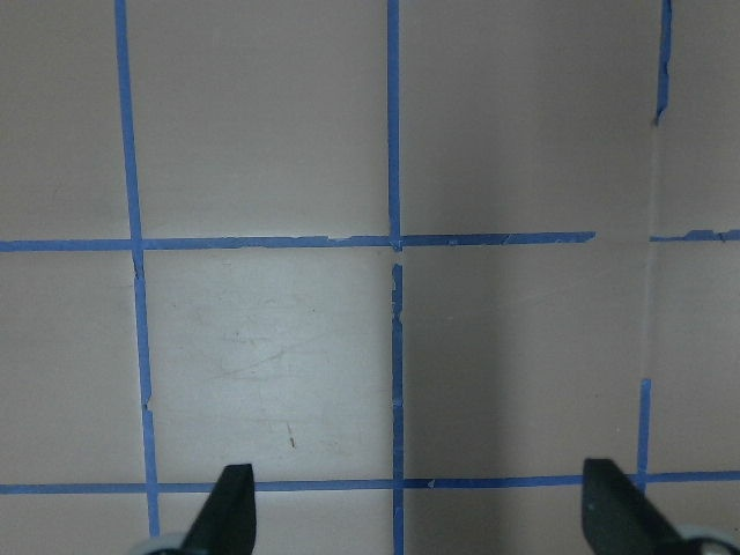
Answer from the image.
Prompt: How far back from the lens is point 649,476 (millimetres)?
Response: 539mm

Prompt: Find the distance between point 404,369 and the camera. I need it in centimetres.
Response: 52.0cm

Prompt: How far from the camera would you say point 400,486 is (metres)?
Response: 0.536m

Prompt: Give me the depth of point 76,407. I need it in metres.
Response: 0.520m

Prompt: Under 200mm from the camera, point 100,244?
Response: No

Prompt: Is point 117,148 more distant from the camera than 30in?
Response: No

